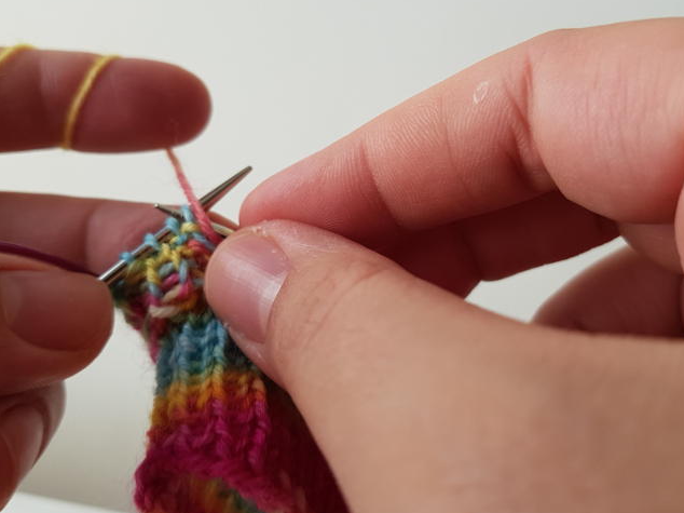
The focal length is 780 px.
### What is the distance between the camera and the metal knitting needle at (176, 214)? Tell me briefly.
Depth: 0.114 metres.

